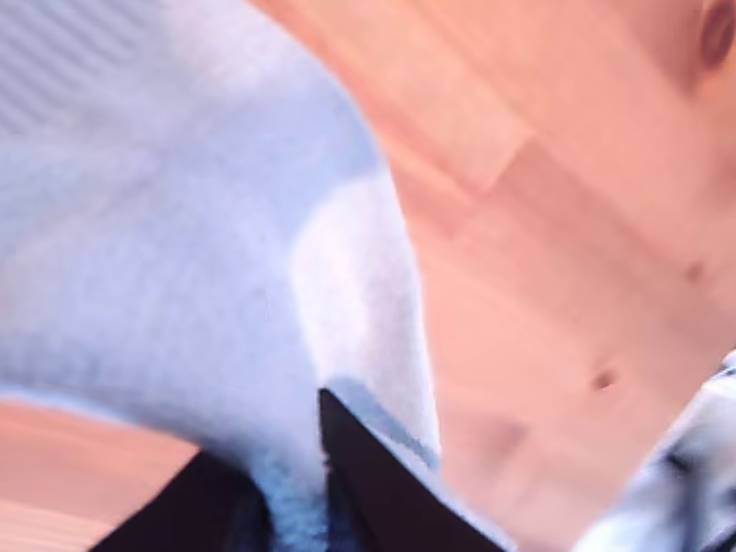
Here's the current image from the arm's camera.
### Check which of the spot at pixel <533, 451> and the blue sock at <34, 209> is farther from the camera.
The spot at pixel <533, 451> is farther.

### Next: depth of the spot at pixel <473, 158> minus depth of the spot at pixel <348, 63>.
The gap is 44 mm.

### How far back from the lens is the spot at pixel <334, 184>?
Looks like 239 mm.

### Does the spot at pixel <697, 367> appear deeper in the image than the spot at pixel <371, 201>? Reply YES or NO.
YES

### How far back from the lens is the spot at pixel <301, 139>?
About 231 mm from the camera.

### Between the spot at pixel <371, 201> and the blue sock at <34, 209>, how far is it?
It's about 100 mm.

### How far apart, point to point, are the spot at pixel <348, 63> and the spot at pixel <301, 139>?
It comes to 36 mm.

